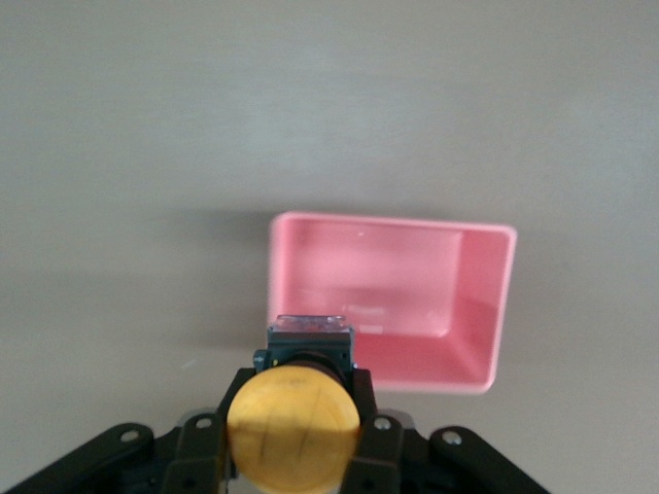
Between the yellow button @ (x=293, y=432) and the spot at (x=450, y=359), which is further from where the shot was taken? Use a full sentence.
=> As for the spot at (x=450, y=359) and the yellow button @ (x=293, y=432), the farther away is the spot at (x=450, y=359).
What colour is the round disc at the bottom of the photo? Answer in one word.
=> Yellow
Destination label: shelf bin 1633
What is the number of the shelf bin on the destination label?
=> The shelf bin number is 1633.
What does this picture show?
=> A pink rectangular container sits on a plain grey surface, with black gripper parts and a round yellow disc in front of it.
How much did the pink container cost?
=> I can't tell its price from the photo.
